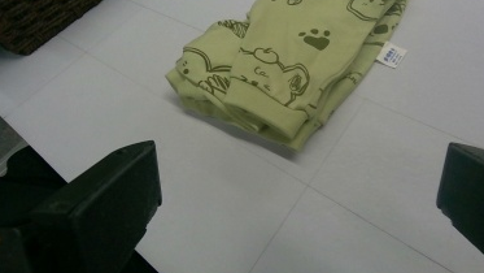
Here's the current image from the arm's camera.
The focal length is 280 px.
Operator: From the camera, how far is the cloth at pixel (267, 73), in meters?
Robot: 0.231 m
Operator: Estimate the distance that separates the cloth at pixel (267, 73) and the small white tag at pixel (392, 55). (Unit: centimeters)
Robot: 12.0 cm
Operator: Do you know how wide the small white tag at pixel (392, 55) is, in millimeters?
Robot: 20 mm
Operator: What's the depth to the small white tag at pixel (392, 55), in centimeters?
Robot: 25.9 cm
